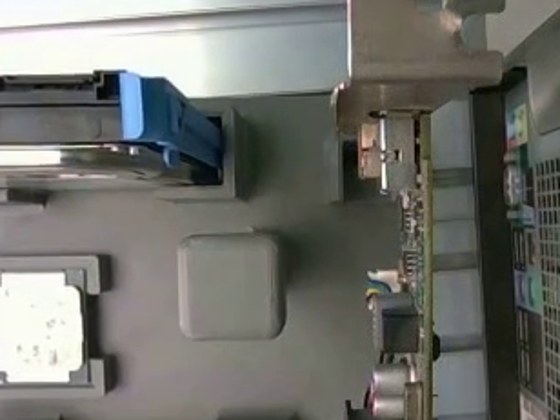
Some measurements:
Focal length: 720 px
please estimate depth for the grey fixture tray at pixel x=133, y=373
34.1 cm

I'd like the distance from the camera to point x=71, y=79.
19.3 cm

Give me the range from the camera to point x=168, y=351.
34.1 cm

Calculate the distance from point x=168, y=351 to the grey fixture tray at pixel x=133, y=373.
2.0 cm

How much distance lies between point x=322, y=313 and point x=71, y=79, point to point?
18.1 cm

Estimate how far from the lens point x=220, y=393 is.
33.9 cm

